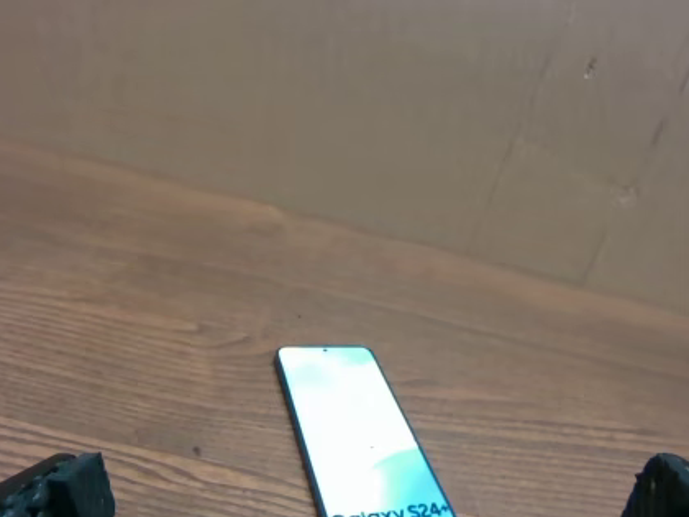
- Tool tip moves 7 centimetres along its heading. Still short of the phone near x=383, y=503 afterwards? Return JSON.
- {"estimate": true}
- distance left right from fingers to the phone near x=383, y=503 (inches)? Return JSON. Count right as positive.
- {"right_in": 0.7}
